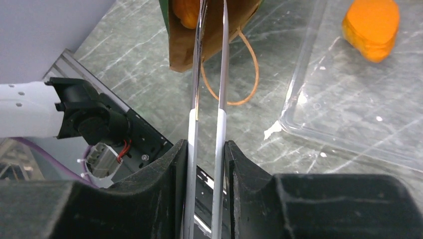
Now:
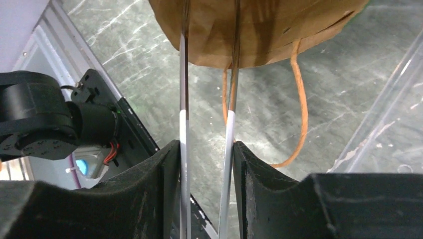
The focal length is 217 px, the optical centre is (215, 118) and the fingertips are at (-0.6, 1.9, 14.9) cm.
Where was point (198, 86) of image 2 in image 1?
[189, 89]
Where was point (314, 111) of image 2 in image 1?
[263, 87]
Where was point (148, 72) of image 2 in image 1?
[150, 87]
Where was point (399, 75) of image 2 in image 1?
[301, 60]
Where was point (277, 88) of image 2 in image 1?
[240, 79]
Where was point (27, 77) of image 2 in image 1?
[82, 81]
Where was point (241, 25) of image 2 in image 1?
[209, 42]
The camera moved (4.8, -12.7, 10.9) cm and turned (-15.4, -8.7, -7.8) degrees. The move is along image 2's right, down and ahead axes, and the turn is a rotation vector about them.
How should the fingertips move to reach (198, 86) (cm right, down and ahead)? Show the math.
In image 1: (189, 89)
Lens distortion: small
Corrected for the turn = (189, 89) rotated by (15.4, 8.7, 7.8) degrees = (230, 25)
Disparity in y = 25 - 86 = -61 px
Pixels from centre = 25 - 118 = -93 px
Depth = (focal length * move down - pixels from centre * move ahead) / disparity = (217 * (-12.7) - (-93) * 10.9) / (-61) = (-2755.9 - (-1013.7)) / (-61) = -1742.2 / (-61) = 28.6 cm
Right of the camera = (x - centre x) * depth / focal length = (198 - 215) * 28.6 / 217 = -2.2 cm
Down from the camera = (y - centre y) * depth / focal length = (86 - 118) * 28.6 / 217 = -4.2 cm
From the fingertips = (right, down, depth) - fingertips = (-2.2, -4.2, 28.6) - (-0.6, 1.9, 14.9) = (-1.6, -6.1, 13.7) cm
Is that point where the fingertips would close? no
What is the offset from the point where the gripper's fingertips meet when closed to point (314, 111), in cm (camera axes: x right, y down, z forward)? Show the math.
In image 1: (263, 87)
Lens distortion: small
Corrected for the turn = (263, 87) rotated by (15.4, 8.7, 7.8) degrees = (313, 31)
Disparity in y = 31 - 111 = -80 px
Pixels from centre = 31 - 118 = -87 px
Depth = (focal length * move down - pixels from centre * move ahead) / disparity = (217 * (-12.7) - (-87) * 10.9) / (-80) = (-2755.9 - (-948.3)) / (-80) = -1807.6 / (-80) = 22.6 cm
Right of the camera = (x - centre x) * depth / focal length = (314 - 215) * 22.6 / 217 = 10.3 cm
Down from the camera = (y - centre y) * depth / focal length = (111 - 118) * 22.6 / 217 = -0.7 cm
From the fingertips = (right, down, depth) - fingertips = (10.3, -0.7, 22.6) - (-0.6, 1.9, 14.9) = (10.9, -2.6, 7.7) cm
Is that point where the fingertips would close? no
